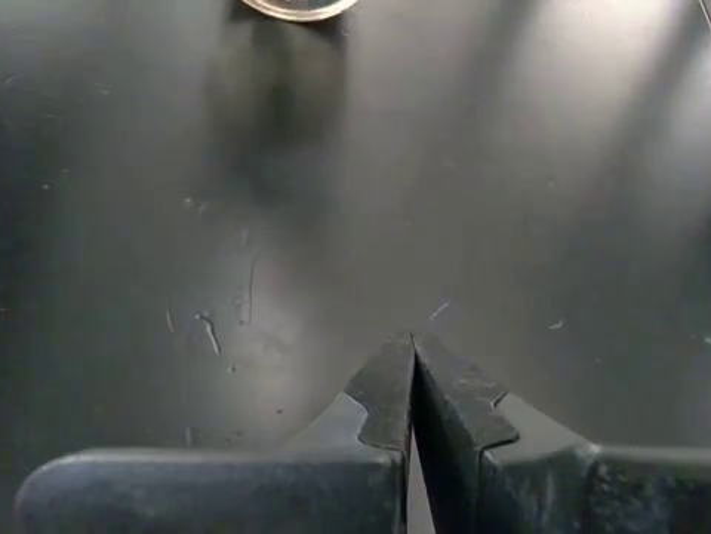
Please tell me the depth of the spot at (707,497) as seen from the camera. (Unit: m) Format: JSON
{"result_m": 0.033}
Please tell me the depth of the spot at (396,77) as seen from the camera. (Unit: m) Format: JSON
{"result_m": 0.250}
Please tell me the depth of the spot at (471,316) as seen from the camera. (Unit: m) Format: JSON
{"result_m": 0.206}
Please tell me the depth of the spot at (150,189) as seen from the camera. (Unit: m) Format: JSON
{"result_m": 0.200}
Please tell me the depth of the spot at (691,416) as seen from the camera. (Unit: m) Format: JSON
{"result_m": 0.210}
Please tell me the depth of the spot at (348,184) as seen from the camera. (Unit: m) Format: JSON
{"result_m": 0.219}
